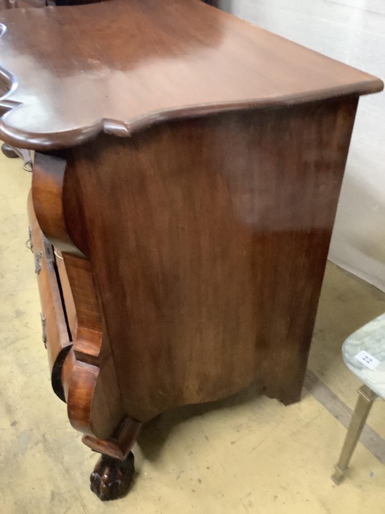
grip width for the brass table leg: 0.03 m.
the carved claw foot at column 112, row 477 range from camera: 1.71 m.
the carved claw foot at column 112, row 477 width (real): 0.10 m.
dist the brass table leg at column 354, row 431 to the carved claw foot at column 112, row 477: 0.60 m.
